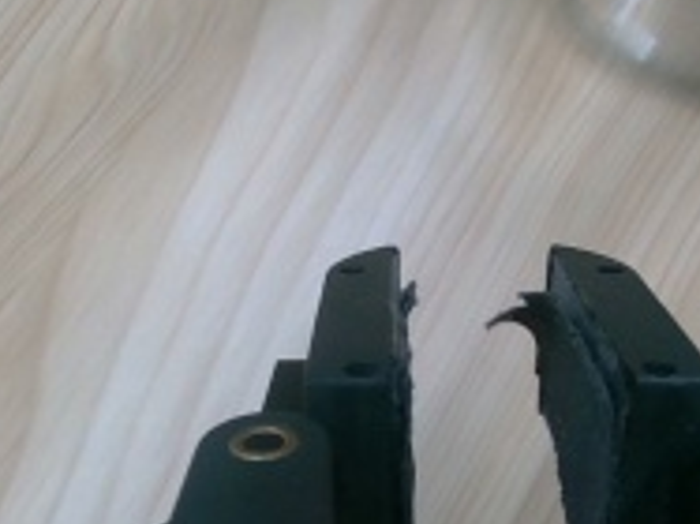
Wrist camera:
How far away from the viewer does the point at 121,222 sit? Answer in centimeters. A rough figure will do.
About 18cm
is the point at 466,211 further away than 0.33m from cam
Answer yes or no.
No
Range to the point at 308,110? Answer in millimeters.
About 188mm
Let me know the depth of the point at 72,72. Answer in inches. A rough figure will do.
About 8in
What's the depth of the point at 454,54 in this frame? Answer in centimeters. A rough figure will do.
About 19cm
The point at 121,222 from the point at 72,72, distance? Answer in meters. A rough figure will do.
About 0.05m
